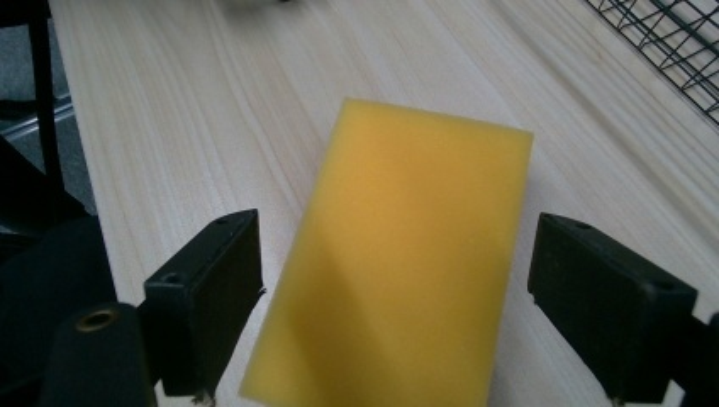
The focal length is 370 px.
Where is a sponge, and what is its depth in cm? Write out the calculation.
Location: (407, 262)
Opposite edges: (293, 249), (507, 286)
Size in the image = sqrt((507 - 293)^2 + (286 - 249)^2) = 217 px
True size ≈ 6.9 cm
Depth = focal length * true size / size in the image = 370 * 6.9 / 217 = 11.8 cm
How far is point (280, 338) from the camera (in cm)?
11.5
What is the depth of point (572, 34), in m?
0.176
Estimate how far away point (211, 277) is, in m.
0.069
